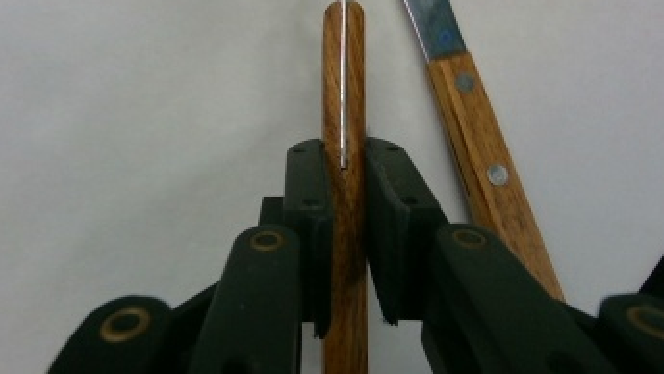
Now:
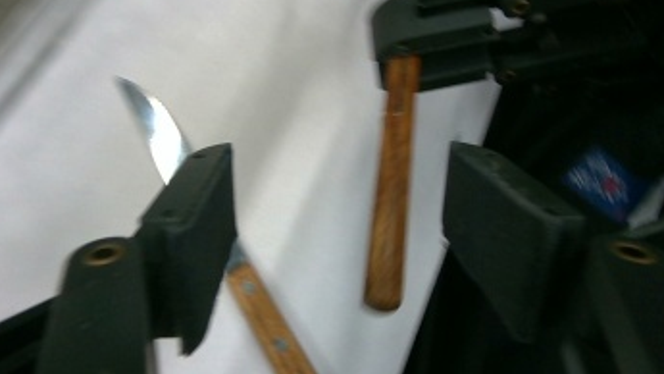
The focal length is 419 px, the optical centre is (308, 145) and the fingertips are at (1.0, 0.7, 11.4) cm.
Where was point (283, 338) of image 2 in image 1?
[503, 166]
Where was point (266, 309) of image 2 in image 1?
[484, 118]
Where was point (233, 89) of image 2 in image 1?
out of view
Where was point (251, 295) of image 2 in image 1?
[466, 94]
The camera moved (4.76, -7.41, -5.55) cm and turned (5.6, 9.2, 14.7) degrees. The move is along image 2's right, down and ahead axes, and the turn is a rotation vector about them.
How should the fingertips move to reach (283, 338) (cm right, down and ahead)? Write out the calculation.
Match in image 1: (503, 166)
Lens distortion: small
Without the rotation = (503, 166) rotated by (-5.6, -9.2, -14.7) degrees = (432, 165)
Parallax in y = 165 − 338 = -173 px
Pixels from centre = 165 − 145 = 20 px
Depth = (focal length × move down − pixels from centre × move ahead) ÷ parallax = (419 × (-7.41) − 20 × (-5.55)) ÷ (-173) = (-3104.79 − (-111)) ÷ (-173) = -2993.79 ÷ (-173) = 17.3 cm
Right of the camera = (x − centre x) × depth ÷ focal length = (283 − 308) × 17.3 ÷ 419 = -1.0 cm
Down from the camera = (y − centre y) × depth ÷ focal length = (338 − 145) × 17.3 ÷ 419 = 8.0 cm
From the fingertips = (right, down, depth) − fingertips = (-1.0, 8.0, 17.3) − (1.0, 0.7, 11.4) = (-2.0, 7.3, 5.9) cm
Between the fingers? no
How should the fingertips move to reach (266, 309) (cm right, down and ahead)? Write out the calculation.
Match in image 1: (484, 118)
Lens distortion: small
Without the rotation = (484, 118) rotated by (-5.6, -9.2, -14.7) degrees = (402, 126)
Parallax in y = 126 − 309 = -183 px
Pixels from centre = 126 − 145 = -19 px
Depth = (focal length × move down − pixels from centre × move ahead) ÷ parallax = (419 × (-7.41) − (-19) × (-5.55)) ÷ (-183) = (-3104.79 − 105.45) ÷ (-183) = -3210.24 ÷ (-183) = 17.5 cm
Right of the camera = (x − centre x) × depth ÷ focal length = (266 − 308) × 17.5 ÷ 419 = -1.8 cm
Down from the camera = (y − centre y) × depth ÷ focal length = (309 − 145) × 17.5 ÷ 419 = 6.8 cm
From the fingertips = (right, down, depth) − fingertips = (-1.8, 6.8, 17.5) − (1.0, 0.7, 11.4) = (-2.8, 6.1, 6.1) cm
Between the fingers? no
